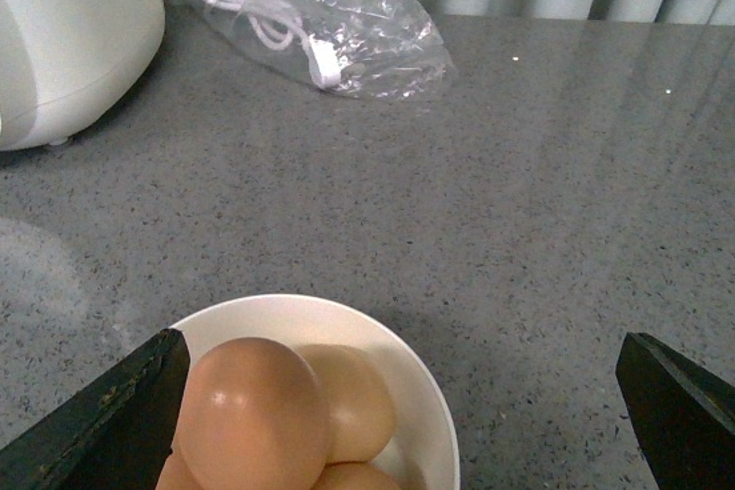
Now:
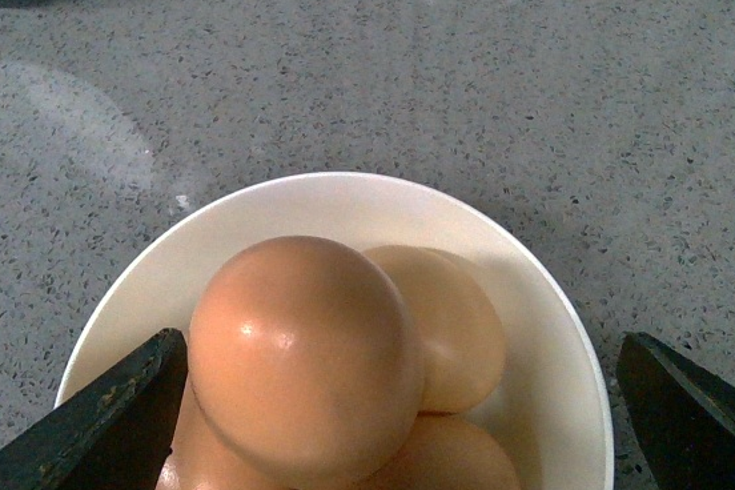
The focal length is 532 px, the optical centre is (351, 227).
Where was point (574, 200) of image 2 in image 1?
[445, 302]
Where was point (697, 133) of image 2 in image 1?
[527, 246]
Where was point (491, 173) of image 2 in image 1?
[384, 286]
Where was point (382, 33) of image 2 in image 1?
[295, 183]
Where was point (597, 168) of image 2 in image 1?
[460, 277]
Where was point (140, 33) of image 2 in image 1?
[96, 189]
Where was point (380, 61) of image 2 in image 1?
[294, 205]
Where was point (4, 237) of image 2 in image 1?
out of view
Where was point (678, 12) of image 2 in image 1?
[511, 159]
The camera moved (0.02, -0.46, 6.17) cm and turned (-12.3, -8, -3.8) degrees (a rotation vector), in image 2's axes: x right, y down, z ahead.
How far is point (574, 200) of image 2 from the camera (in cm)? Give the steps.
Match in image 1: (445, 302)
Lens distortion: small
Without the rotation = (445, 302) rotated by (12.3, 8, 3.8) degrees = (522, 196)
Parallax in x = 522 − 574 = -52 px
Pixels from centre = 522 − 351 = 171 px
Depth = (focal length × move right − pixels from centre × move ahead) ÷ parallax = (532 × 0.02 − 171 × 6.17) ÷ (-52) = (10.64 − 1055.07) ÷ (-52) = -1044.43 ÷ (-52) = 20.1 cm
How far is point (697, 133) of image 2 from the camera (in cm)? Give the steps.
Match in image 1: (527, 246)
Lens distortion: small
Without the rotation = (527, 246) rotated by (12.3, 8, 3.8) degrees = (619, 144)
Parallax in x = 619 − 697 = -78 px
Pixels from centre = 619 − 351 = 268 px
Depth = (focal length × move right − pixels from centre × move ahead) ÷ parallax = (532 × 0.02 − 268 × 6.17) ÷ (-78) = (10.64 − 1653.56) ÷ (-78) = -1642.92 ÷ (-78) = 21.1 cm
